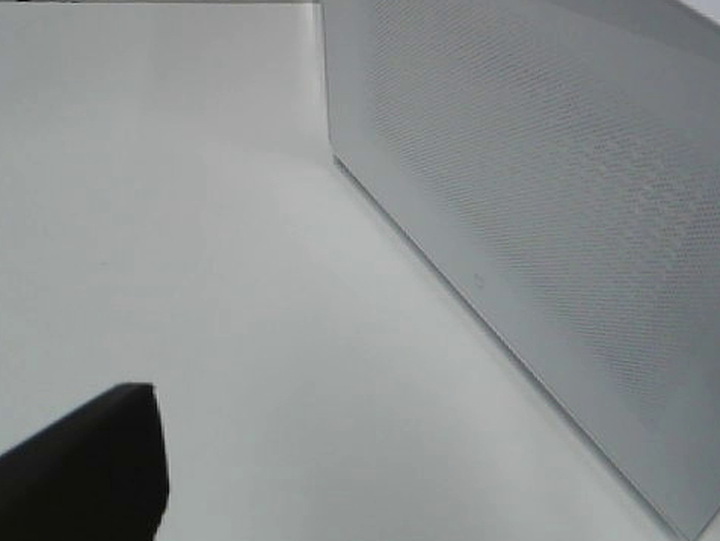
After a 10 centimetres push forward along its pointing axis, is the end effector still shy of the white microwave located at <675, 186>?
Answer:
Yes.
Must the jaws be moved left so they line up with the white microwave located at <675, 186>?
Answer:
No.
